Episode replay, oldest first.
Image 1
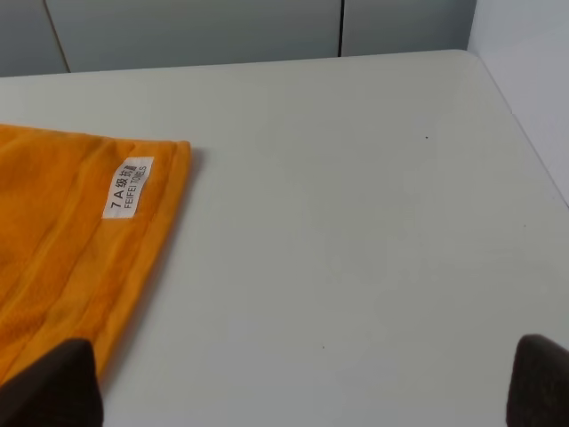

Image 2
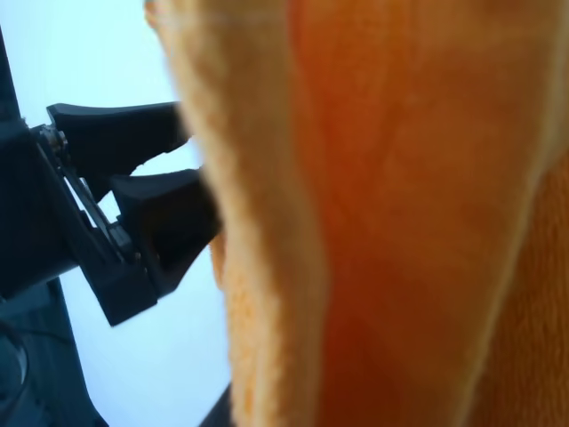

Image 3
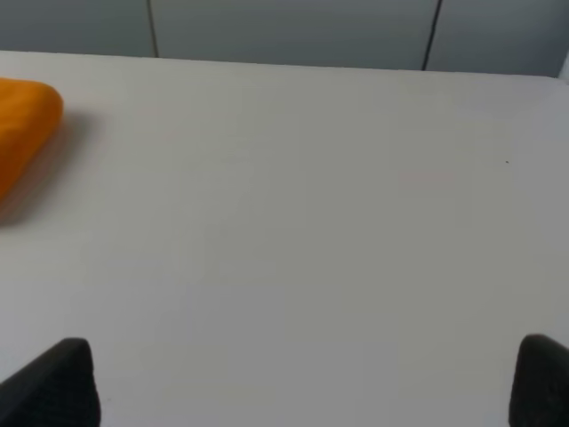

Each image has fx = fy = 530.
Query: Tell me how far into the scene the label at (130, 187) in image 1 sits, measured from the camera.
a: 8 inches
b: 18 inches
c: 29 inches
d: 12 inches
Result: b: 18 inches
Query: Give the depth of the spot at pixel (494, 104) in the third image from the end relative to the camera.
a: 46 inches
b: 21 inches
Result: b: 21 inches
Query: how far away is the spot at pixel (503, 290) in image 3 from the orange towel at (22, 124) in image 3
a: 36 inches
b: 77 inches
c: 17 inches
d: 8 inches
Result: c: 17 inches
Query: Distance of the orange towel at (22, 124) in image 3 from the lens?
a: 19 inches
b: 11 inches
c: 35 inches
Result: a: 19 inches
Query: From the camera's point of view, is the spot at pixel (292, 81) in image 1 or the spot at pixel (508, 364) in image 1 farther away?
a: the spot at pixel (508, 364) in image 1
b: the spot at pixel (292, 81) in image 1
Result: b: the spot at pixel (292, 81) in image 1
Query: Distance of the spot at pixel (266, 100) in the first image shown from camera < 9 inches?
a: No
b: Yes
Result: a: No
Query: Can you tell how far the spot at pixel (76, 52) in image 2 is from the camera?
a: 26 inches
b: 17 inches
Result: b: 17 inches
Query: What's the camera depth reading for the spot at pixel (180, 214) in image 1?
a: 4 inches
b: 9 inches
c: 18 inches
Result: c: 18 inches
